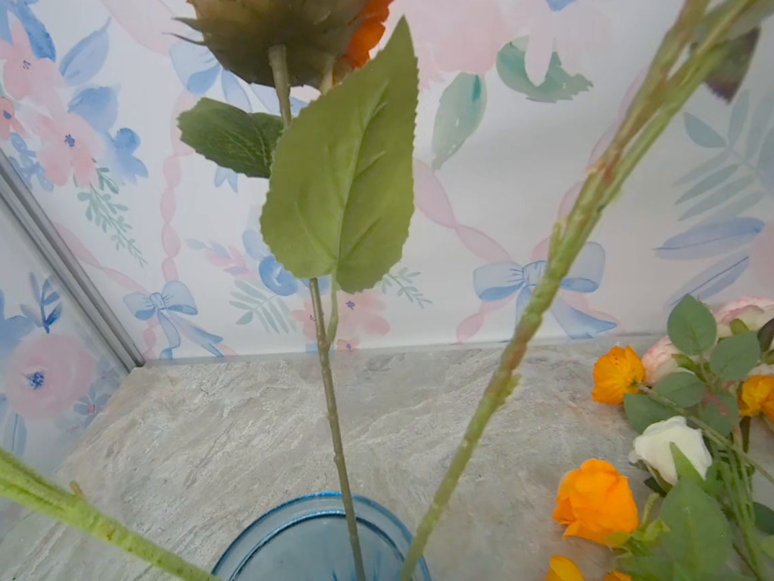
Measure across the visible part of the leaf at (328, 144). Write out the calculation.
Real size ≈ 5.1 cm
Edges: (283, 135), (412, 163)
Size in pixels = √((412 − 283)² + (163 − 135)²) = 132 px
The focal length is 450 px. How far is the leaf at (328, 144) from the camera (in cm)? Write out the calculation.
Depth = focal length × real size / size in pixels = 450 × 5.1 / 132 = 17.4 cm
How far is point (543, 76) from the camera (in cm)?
41.8
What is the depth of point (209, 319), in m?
0.731
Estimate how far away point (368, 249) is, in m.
0.192
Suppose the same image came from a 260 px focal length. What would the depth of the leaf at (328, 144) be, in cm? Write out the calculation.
Depth = focal length × real size / size in pixels = 260 × 5.1 / 132 = 10.0 cm
